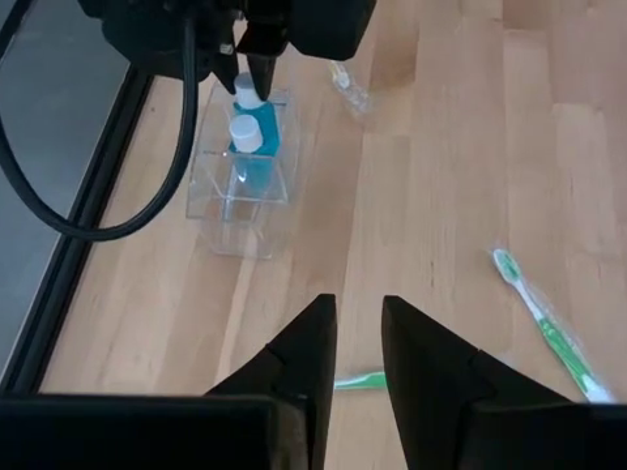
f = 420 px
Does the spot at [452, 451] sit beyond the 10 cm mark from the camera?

nope

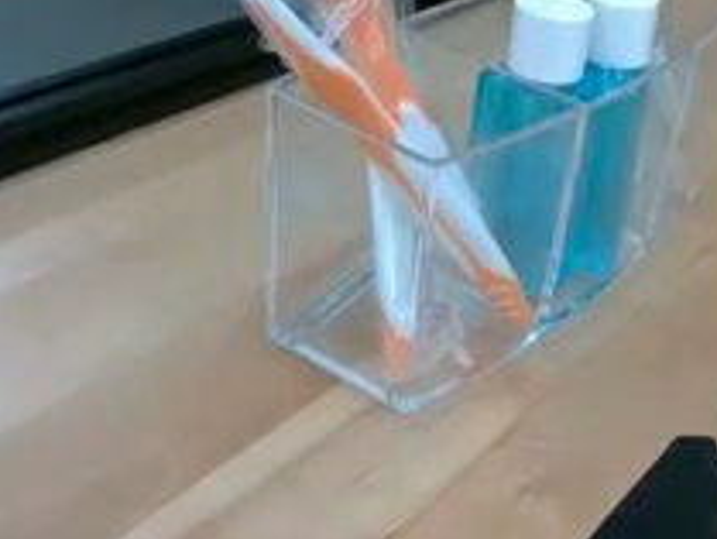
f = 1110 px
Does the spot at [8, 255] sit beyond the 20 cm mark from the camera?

yep

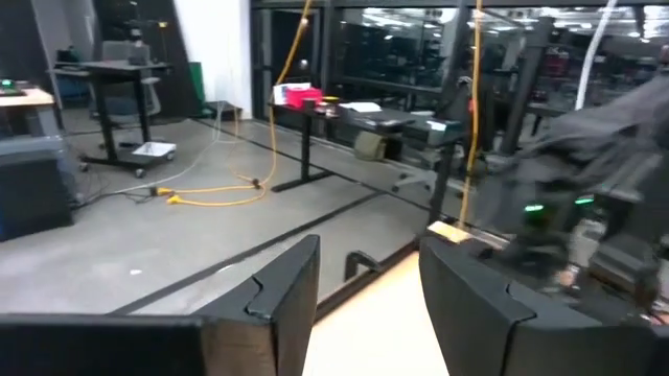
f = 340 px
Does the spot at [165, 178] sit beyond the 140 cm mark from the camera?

yep

